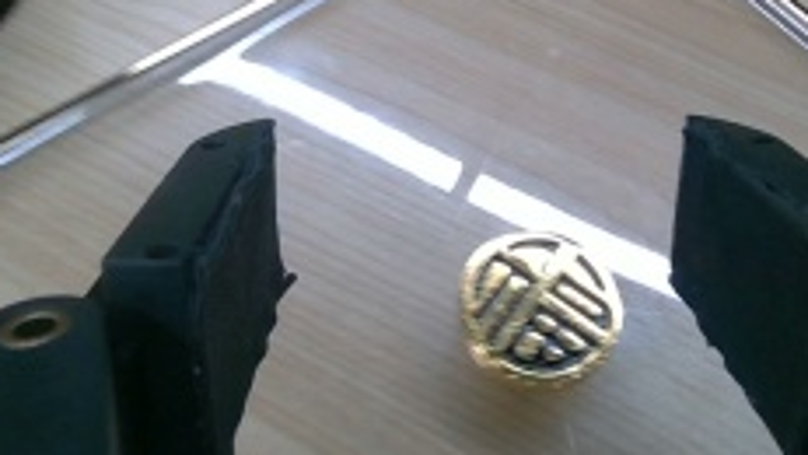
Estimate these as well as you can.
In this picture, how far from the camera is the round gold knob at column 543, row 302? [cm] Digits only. 15.8
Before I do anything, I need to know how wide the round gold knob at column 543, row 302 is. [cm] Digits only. 3.3
